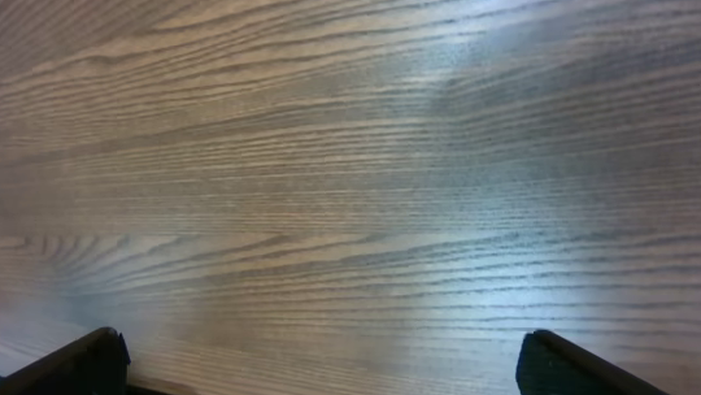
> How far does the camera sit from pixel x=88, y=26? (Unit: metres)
Approx. 0.306 metres
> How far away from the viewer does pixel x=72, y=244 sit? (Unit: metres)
Approx. 0.430 metres
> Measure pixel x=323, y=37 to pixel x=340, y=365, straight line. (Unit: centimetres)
Approx. 25.1 centimetres
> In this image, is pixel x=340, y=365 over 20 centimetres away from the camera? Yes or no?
Yes
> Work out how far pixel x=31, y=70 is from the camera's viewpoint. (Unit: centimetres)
Approx. 34.9 centimetres
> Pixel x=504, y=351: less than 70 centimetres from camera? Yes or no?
Yes
